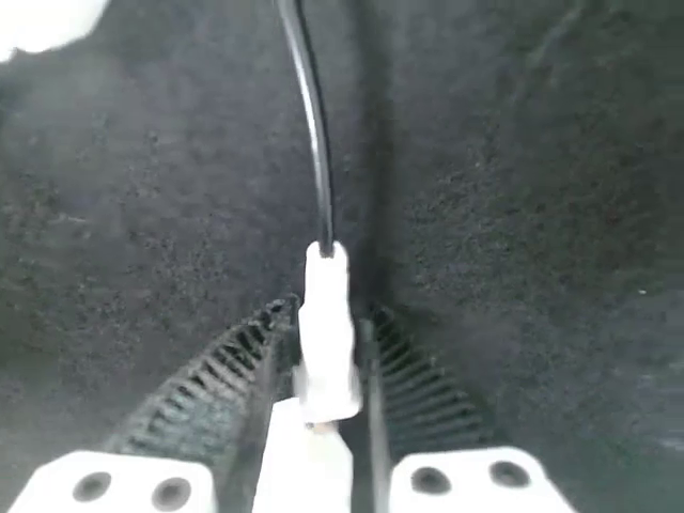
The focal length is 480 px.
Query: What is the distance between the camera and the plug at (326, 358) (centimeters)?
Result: 11.4
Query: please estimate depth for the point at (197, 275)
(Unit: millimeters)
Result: 119
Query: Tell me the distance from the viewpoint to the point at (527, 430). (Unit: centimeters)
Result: 13.7
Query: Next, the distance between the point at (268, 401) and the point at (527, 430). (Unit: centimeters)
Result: 8.0
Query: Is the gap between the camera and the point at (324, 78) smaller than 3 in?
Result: nope
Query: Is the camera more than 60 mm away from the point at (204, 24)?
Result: yep
